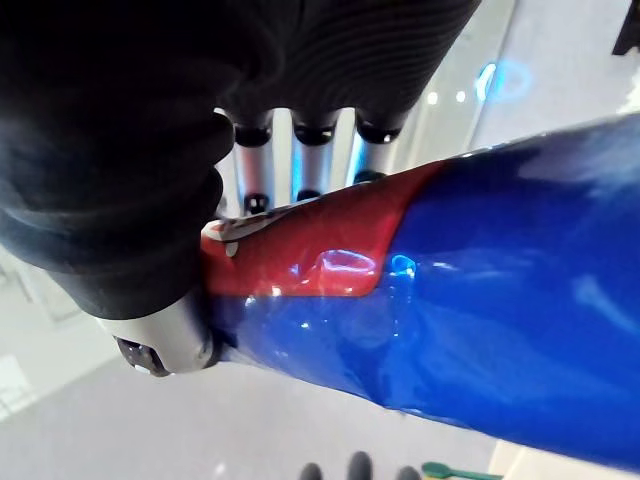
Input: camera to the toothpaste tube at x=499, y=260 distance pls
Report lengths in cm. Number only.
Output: 4.9
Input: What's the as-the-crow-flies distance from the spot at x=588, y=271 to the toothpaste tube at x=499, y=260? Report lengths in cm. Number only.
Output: 1.1
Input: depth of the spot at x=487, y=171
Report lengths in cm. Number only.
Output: 5.5
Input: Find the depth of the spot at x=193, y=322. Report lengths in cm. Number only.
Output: 8.5
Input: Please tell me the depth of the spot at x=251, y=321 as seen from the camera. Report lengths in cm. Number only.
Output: 8.5
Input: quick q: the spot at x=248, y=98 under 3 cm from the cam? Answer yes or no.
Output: no
